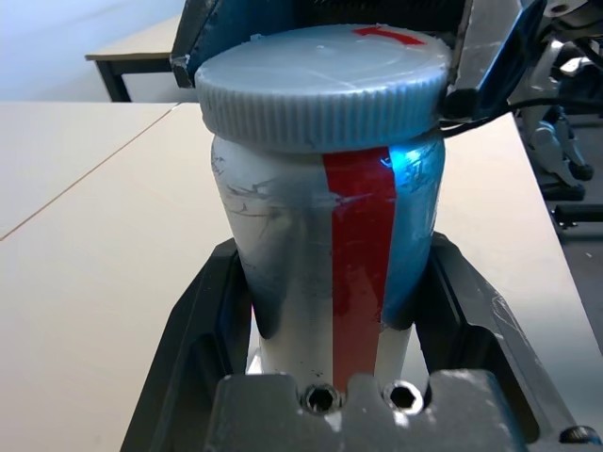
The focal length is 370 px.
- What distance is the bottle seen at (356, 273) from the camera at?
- ~8.7 centimeters
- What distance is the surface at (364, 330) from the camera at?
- ~9.8 centimeters
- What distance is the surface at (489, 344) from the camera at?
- ~8.3 centimeters
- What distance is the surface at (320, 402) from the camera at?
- ~6.8 centimeters
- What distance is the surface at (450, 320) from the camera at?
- ~9.0 centimeters
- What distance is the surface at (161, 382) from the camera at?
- ~7.5 centimeters
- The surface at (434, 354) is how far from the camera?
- ~10.0 centimeters
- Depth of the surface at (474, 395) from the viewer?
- ~6.6 centimeters
